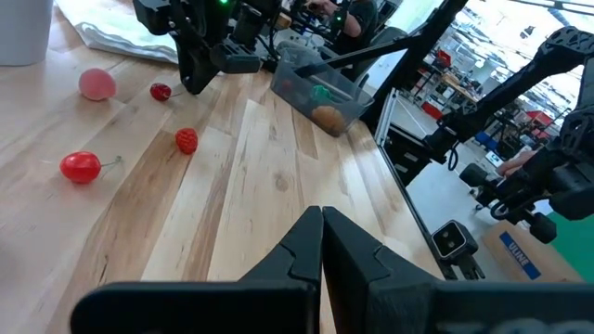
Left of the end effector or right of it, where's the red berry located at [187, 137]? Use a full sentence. To bring the tool in line with the red berry located at [187, 137], nudge it left.
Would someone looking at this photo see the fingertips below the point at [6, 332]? No.
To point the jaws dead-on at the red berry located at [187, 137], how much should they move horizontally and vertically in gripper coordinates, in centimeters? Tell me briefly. You'd move 13.1 cm to the left and 2.2 cm down.
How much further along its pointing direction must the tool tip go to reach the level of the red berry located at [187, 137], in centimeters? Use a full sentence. Along where the gripper points, the separation between its tips and the red berry located at [187, 137] is 21.7 cm.
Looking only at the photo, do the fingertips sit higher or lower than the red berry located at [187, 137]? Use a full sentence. The fingertips are lower in the photo.
